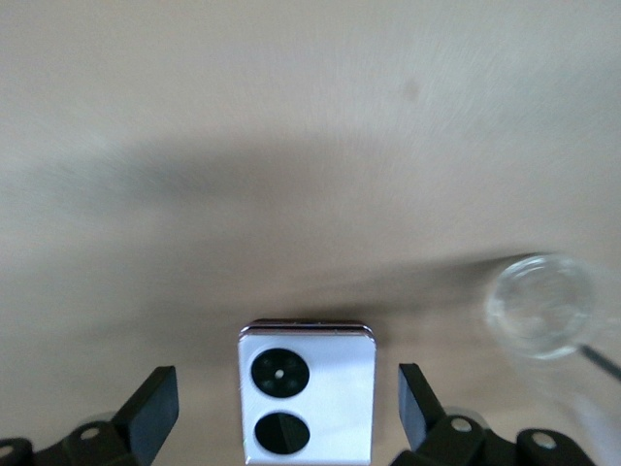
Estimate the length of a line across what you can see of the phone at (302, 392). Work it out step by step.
Actual size: about 7.5 cm
Endpoints: (240, 392), (374, 392)
Size in the image = 374 - 240 = 134 px
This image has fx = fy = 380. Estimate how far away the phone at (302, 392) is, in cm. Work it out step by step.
Depth = focal length * actual size / size in the image = 380 * 7.5 / 134 = 21.3 cm
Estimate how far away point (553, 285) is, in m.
0.21
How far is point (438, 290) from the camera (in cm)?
20.9
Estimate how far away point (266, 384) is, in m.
0.21
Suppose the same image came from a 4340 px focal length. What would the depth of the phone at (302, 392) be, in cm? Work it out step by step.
Depth = focal length * actual size / size in the image = 4340 * 7.5 / 134 = 242.9 cm
